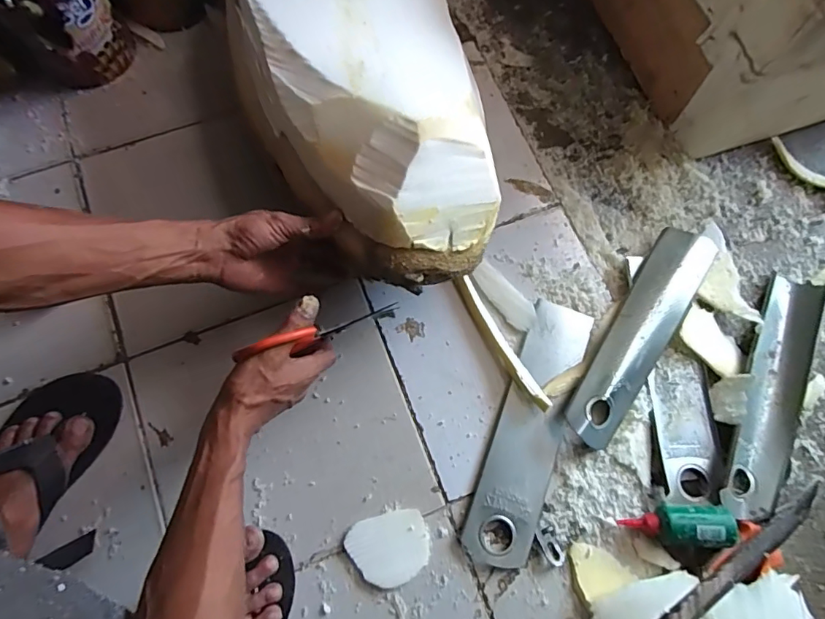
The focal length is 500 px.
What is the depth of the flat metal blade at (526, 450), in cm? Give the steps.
Edges: (565, 307), (488, 565)
True size ≈ 31.8 cm
Size in the image = √((565 - 488)² + (565 - 307)²) = 269 px
Distance = focal length · true size / size in the image = 500 · 31.8 / 269 = 59.1 cm
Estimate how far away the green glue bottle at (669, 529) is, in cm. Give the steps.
Edges: (615, 520), (738, 529)
True size ≈ 13.5 cm
Size in the image = √((738 - 615)² + (529 - 520)²) = 123 px
Distance = focal length · true size / size in the image = 500 · 13.5 / 123 = 54.9 cm
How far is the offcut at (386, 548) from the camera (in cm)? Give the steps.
Edges: (343, 547), (430, 547)
True size ≈ 9.6 cm
Size in the image = 430 - 343 = 87 px
Distance = focal length · true size / size in the image = 500 · 9.6 / 87 = 55.2 cm
